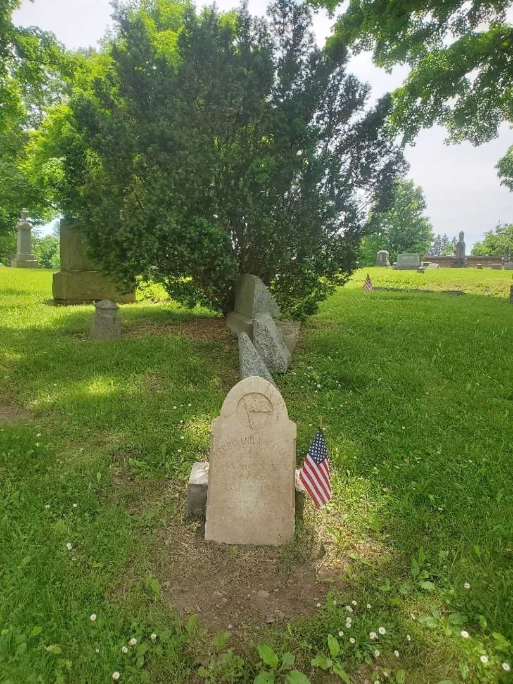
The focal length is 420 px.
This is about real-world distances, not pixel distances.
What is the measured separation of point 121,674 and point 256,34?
8.25 m

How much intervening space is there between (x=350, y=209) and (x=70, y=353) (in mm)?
5194

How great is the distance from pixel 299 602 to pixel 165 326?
21.9 feet

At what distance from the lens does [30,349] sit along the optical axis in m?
6.82

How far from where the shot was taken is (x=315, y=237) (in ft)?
23.4

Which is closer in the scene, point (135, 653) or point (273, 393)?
point (135, 653)

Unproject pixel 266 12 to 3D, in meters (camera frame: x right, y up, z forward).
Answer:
(0.17, 5.29, 6.80)

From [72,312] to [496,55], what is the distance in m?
12.9

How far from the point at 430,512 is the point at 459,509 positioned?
237 mm

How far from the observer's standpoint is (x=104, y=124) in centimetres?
689

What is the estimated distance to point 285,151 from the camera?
6871 millimetres

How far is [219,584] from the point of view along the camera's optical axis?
2779 mm

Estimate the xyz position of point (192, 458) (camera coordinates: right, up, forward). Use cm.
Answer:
(-62, -112, 408)

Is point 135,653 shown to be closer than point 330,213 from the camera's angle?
Yes

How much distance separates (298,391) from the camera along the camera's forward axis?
5746mm

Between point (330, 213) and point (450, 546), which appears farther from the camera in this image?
point (330, 213)

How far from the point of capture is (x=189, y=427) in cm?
458

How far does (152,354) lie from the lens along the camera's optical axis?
6578 mm

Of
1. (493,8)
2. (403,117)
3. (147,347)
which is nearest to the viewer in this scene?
(147,347)

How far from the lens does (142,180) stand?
710 cm

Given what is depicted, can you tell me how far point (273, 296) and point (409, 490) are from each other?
4812 mm

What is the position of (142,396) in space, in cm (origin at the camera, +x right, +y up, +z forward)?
(-140, -67, 524)

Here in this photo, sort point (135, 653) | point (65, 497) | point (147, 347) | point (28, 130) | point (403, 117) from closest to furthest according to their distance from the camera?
point (135, 653), point (65, 497), point (147, 347), point (403, 117), point (28, 130)
